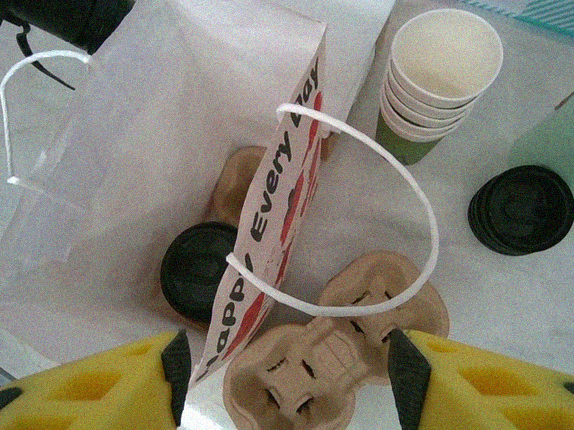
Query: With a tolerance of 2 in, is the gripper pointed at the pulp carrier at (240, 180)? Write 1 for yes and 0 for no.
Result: 0
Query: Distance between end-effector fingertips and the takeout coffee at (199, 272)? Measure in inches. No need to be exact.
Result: 9
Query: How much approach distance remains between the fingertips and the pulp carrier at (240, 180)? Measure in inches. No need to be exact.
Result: 13
